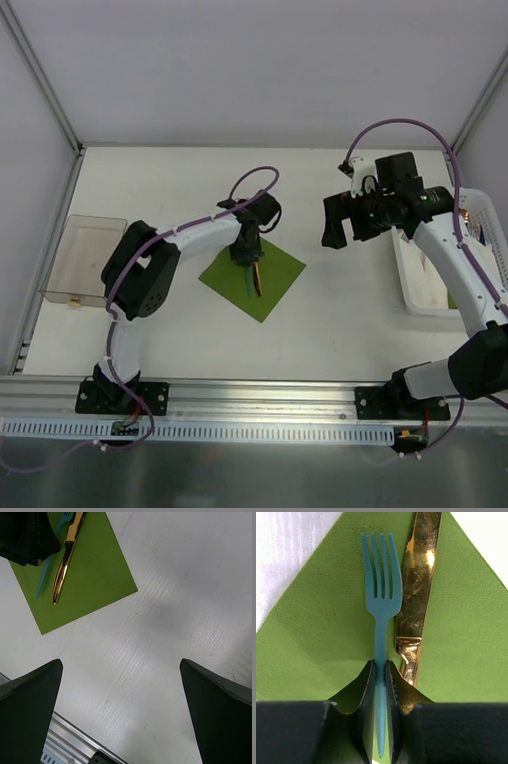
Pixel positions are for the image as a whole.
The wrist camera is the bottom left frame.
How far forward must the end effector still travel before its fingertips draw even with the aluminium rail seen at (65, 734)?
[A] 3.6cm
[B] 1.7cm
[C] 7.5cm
A
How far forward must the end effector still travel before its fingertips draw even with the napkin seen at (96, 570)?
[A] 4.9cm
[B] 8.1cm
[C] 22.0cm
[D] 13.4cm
C
